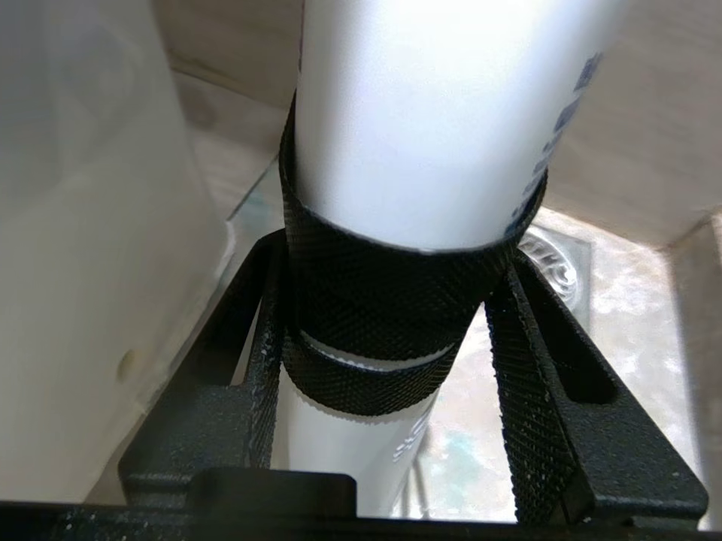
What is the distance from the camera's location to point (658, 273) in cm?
39.6

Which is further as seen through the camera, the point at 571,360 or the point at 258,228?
the point at 258,228

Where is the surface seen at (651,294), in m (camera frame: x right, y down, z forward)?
(0.223, 0.019, 0.378)

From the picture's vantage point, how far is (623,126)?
349 mm

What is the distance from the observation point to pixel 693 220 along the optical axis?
381mm

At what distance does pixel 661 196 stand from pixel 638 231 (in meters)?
0.037

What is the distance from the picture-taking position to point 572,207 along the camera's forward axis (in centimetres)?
40.7

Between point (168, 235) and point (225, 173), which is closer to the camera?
point (168, 235)

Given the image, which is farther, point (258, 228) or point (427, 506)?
point (258, 228)

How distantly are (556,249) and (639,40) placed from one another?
0.152m

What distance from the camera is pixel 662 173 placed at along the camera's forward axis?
36.3cm

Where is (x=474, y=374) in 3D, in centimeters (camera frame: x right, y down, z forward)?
(7.3, 6.8, 31.7)

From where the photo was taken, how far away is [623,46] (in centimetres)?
31.4

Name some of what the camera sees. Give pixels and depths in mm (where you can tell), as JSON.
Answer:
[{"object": "white bottle", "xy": [429, 113]}, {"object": "floor drain", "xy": [553, 263], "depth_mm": 376}]

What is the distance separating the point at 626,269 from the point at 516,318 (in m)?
0.344

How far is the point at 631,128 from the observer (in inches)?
13.70

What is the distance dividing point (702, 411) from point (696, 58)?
0.733 ft

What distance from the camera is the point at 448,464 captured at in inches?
10.81
